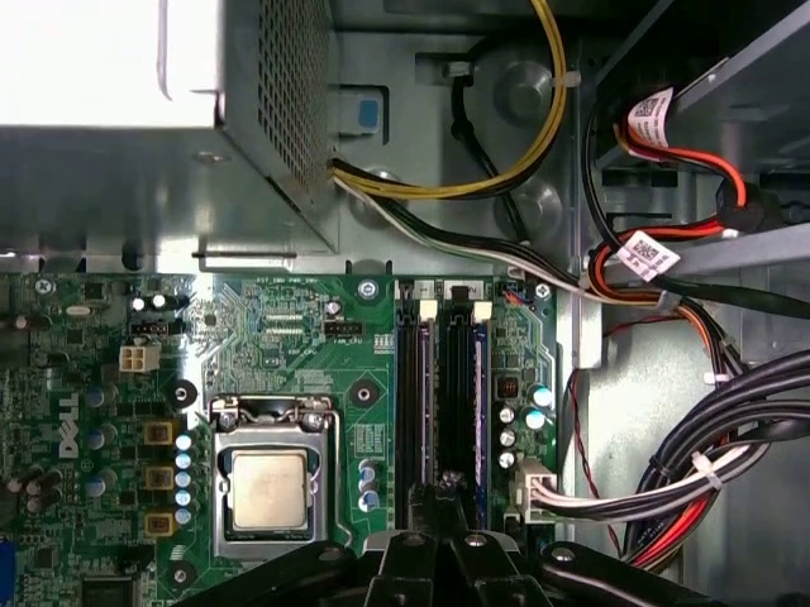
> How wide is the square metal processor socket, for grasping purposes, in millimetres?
31 mm
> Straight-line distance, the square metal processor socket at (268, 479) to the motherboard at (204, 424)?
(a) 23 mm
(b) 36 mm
b
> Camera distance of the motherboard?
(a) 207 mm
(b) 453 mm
a
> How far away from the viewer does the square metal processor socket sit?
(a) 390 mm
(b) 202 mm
b
